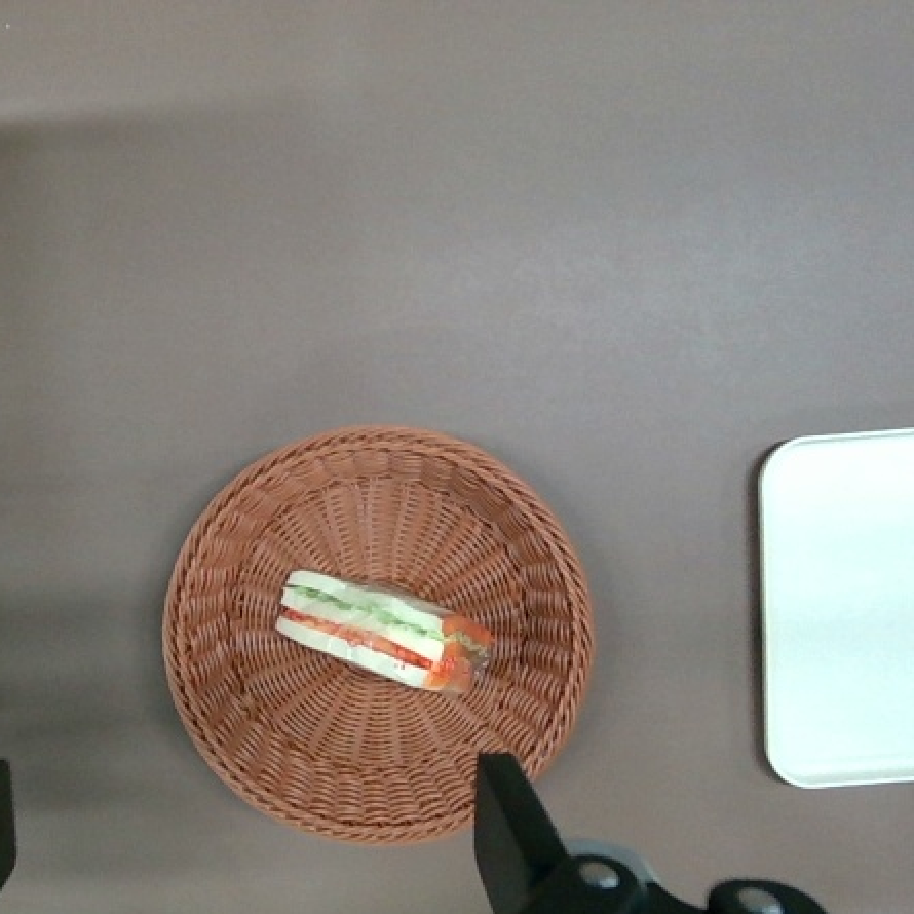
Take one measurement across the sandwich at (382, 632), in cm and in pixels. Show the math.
Real size ~ 5.0 cm
Opposite edges: (370, 669), (396, 593)
Apparent size = sqrt((396 - 370)**2 + (669 - 593)**2) = 80 px
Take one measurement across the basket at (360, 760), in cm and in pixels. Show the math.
Real size ~ 29.1 cm
Opposite edges: (199, 749), (553, 516)
Apparent size = sqrt((553 - 199)**2 + (749 - 516)**2) = 424 px
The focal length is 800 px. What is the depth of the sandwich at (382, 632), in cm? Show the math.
Depth = focal length * real size / apparent size = 800 * 5.0 / 80 = 50.0 cm
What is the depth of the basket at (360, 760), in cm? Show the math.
Depth = focal length * real size / apparent size = 800 * 29.1 / 424 = 54.9 cm
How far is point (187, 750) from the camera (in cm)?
61.2
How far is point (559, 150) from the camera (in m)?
0.564
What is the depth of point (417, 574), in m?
0.580
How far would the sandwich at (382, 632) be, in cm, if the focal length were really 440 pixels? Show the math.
Depth = focal length * real size / apparent size = 440 * 5.0 / 80 = 27.5 cm
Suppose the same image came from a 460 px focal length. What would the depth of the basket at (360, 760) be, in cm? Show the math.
Depth = focal length * real size / apparent size = 460 * 29.1 / 424 = 31.6 cm
